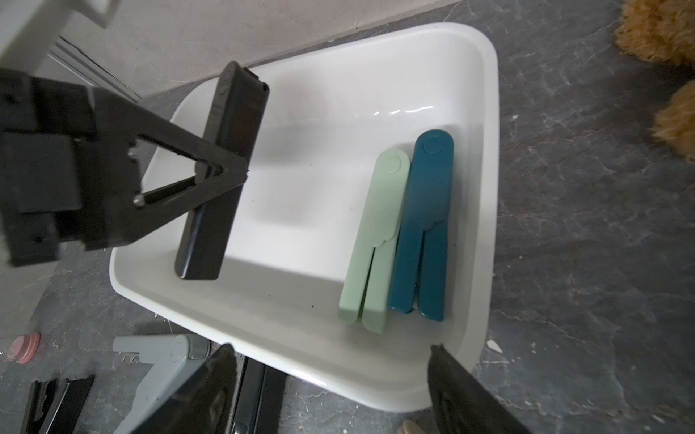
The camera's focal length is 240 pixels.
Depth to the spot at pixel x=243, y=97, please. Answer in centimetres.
About 16.7 cm.
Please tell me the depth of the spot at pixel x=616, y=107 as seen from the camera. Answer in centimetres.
About 18.5 cm.
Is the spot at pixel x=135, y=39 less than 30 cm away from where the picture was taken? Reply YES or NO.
NO.
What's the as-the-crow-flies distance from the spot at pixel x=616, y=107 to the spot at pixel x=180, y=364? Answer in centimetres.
About 42.0 cm.
